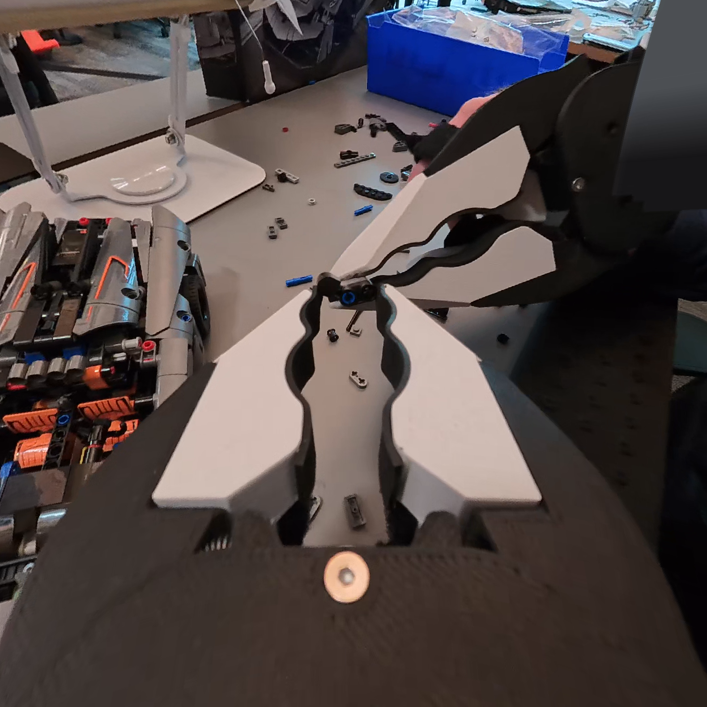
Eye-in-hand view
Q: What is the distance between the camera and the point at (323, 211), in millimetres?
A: About 381 millimetres.
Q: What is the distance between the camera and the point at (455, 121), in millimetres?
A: About 166 millimetres.
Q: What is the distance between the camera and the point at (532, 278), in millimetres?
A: About 161 millimetres.
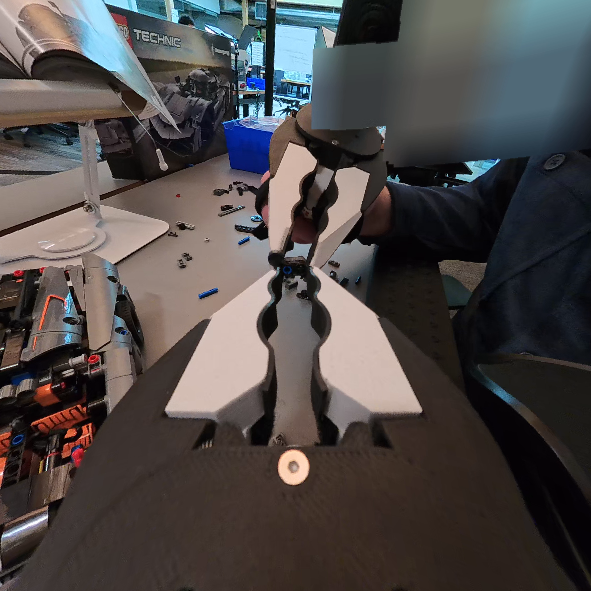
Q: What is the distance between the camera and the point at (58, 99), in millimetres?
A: About 244 millimetres.
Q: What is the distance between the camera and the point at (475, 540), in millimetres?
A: About 40 millimetres.
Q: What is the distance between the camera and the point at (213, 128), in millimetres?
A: About 695 millimetres.
